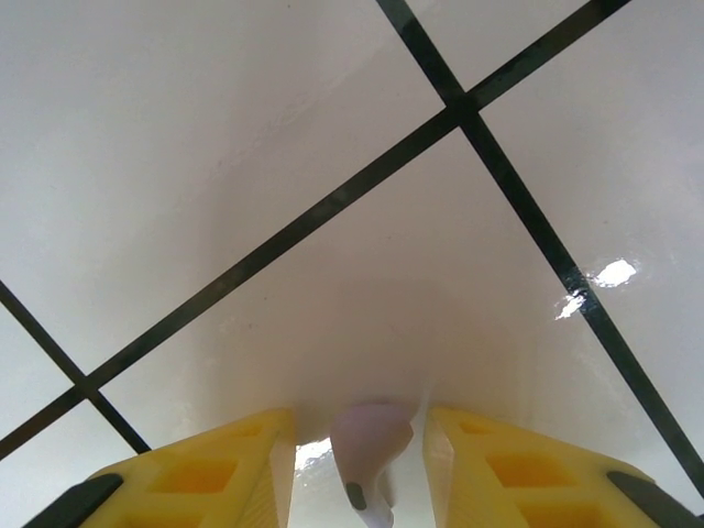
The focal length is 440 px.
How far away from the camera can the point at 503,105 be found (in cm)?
7.5

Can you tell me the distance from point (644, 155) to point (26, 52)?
0.114 meters

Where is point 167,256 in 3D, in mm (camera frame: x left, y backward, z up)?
(38, -89, 2)

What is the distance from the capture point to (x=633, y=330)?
0.272 feet

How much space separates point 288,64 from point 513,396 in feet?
0.255

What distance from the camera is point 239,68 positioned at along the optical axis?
7.8 centimetres

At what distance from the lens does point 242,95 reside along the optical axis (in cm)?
7.9

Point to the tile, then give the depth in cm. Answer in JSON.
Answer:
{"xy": [330, 165], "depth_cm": 8.1}

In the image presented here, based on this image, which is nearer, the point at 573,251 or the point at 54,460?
the point at 573,251

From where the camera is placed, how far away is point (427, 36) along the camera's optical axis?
7.4 cm

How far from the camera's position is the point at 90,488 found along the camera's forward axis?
0.062m

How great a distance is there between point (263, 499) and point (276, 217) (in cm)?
4.9

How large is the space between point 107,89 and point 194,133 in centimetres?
1.8

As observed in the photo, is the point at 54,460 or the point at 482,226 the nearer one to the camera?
the point at 482,226

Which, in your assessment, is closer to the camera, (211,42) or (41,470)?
(211,42)

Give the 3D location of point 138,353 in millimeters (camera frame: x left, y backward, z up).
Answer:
(47, -95, -19)

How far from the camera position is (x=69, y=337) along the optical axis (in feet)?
0.314

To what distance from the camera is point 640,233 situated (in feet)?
0.257
